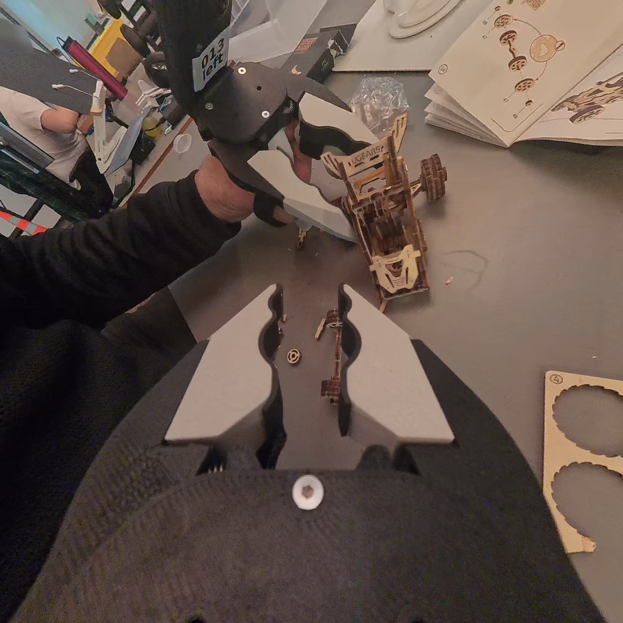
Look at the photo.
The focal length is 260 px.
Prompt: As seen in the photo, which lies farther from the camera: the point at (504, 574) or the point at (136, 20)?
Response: the point at (136, 20)

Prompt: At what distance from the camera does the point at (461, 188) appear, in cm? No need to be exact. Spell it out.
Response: twenty-one centimetres

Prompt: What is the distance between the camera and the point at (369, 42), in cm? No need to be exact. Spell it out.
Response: thirty-four centimetres

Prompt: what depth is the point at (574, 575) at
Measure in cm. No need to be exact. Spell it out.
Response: four centimetres

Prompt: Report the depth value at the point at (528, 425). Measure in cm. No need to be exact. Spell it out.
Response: fourteen centimetres

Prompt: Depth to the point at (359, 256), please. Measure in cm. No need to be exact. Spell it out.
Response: twenty-four centimetres

